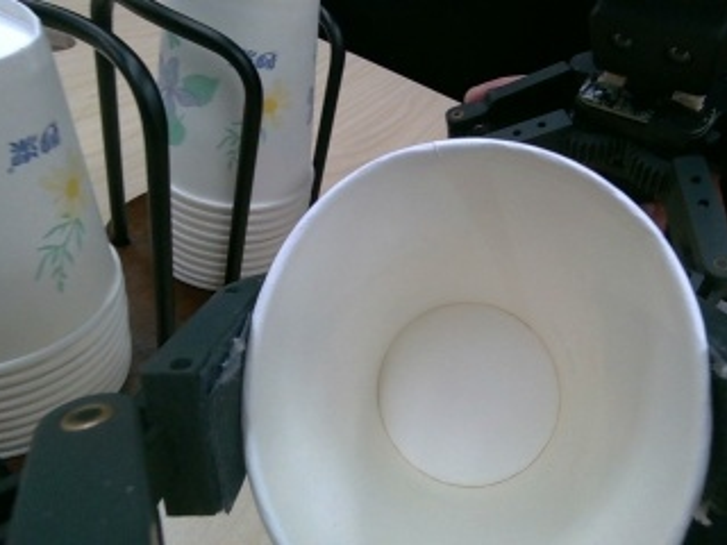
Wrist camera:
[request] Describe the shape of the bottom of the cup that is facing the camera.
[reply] The bottom of the cup is round.
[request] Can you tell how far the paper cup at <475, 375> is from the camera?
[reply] 10.8cm
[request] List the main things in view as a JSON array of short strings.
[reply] ["white paper cup held by a gripper", "two stacks of upside-down paper cups", "black metal wire rack", "dark gripper parts", "light wooden surface"]
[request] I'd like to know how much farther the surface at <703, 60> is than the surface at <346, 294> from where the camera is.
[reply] 5.7cm
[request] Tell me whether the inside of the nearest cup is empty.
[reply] Yes, the nearest cup is empty.
